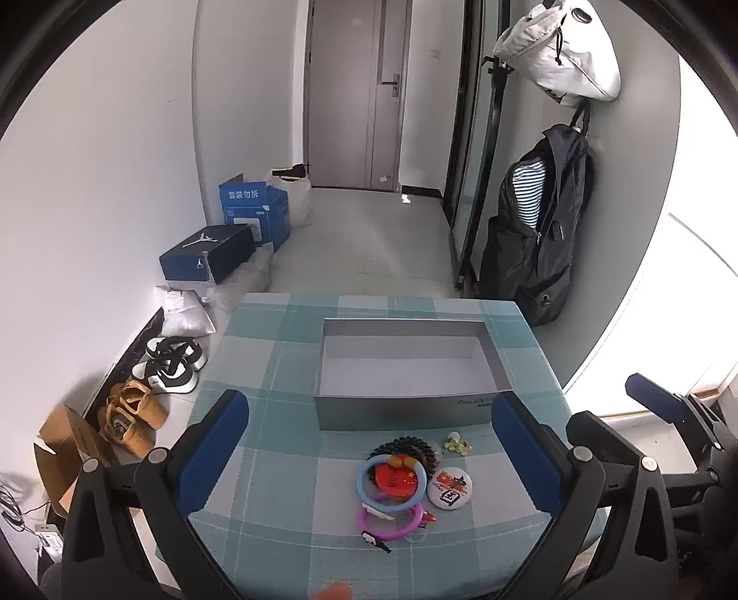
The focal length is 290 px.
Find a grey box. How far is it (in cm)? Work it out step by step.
Pixel: (385, 374)
Edges: (412, 319), (412, 429)
Size in the image = 429 − 319 = 110 px
Real size ≈ 11.5 cm
Depth = focal length × real size ÷ size in the image = 290 × 11.5 ÷ 110 = 30.3 cm
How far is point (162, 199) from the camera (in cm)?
80.2
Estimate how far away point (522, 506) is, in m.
0.194
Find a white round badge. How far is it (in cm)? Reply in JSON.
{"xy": [449, 488], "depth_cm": 21.2}
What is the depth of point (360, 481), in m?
0.210
